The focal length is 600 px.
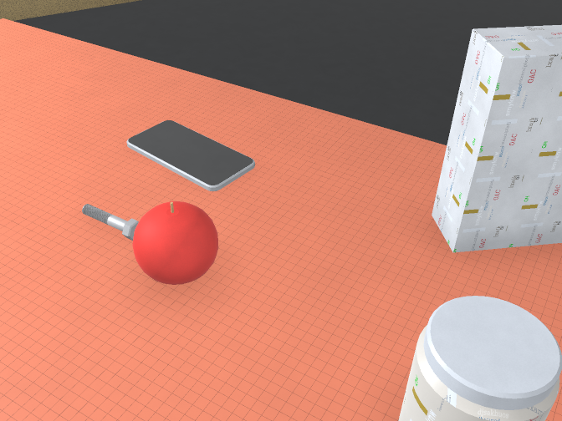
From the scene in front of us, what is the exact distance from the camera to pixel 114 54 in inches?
38.49

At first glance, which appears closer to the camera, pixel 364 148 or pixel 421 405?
pixel 421 405

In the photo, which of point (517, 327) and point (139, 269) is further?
point (139, 269)

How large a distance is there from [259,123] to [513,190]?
357 mm

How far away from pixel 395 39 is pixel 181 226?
2.33 m

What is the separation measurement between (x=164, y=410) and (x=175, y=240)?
0.14m

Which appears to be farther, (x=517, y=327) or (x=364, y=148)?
(x=364, y=148)

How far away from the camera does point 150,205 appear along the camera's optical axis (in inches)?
25.93

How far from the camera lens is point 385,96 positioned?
2208 millimetres

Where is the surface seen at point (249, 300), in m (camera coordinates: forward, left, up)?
(0.549, 0.029, -0.082)

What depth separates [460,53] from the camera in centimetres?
253.5

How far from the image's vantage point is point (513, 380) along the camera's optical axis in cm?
35.0

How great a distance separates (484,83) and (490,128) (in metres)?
0.04

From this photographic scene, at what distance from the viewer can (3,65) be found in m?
0.94

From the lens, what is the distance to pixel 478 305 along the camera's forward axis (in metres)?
0.40

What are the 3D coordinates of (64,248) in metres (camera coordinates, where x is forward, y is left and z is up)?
(0.600, 0.217, -0.038)

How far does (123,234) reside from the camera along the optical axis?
605 mm

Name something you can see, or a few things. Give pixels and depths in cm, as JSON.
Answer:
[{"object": "bolt", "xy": [111, 220], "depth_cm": 61.5}, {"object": "phone", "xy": [191, 154], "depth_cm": 72.7}, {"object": "jar", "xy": [482, 364], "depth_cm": 35.8}, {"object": "box", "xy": [542, 134], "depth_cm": 53.3}]
